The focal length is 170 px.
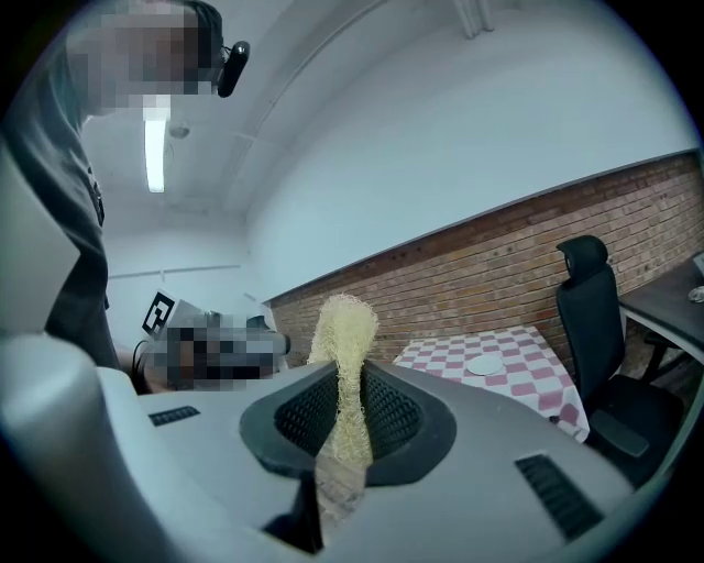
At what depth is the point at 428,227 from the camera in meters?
0.887

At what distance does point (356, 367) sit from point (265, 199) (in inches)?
104.38

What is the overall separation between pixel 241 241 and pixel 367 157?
2.593 meters

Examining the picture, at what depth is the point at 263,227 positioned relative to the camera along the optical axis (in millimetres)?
2216

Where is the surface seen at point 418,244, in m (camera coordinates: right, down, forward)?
(0.463, -0.233, 1.065)

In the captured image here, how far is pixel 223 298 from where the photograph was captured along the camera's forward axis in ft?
7.271

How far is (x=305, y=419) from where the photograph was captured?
65mm

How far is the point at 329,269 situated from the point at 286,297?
1.140 metres

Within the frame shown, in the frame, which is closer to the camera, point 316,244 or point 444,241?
point 444,241

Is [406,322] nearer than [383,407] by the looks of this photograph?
No

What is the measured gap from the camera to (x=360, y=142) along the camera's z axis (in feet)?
3.550

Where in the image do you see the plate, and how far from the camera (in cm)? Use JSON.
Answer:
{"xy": [484, 366], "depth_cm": 54.0}

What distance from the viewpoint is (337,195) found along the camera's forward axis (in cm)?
128.5

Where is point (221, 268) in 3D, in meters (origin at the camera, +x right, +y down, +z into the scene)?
(-2.063, -0.164, 2.291)

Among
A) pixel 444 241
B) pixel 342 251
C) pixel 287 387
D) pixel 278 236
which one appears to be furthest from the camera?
pixel 278 236

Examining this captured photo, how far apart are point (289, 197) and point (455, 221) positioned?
168.2 centimetres

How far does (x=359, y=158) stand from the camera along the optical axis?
1.112m

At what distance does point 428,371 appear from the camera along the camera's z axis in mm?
686

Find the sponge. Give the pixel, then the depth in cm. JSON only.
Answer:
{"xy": [347, 324], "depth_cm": 10.1}
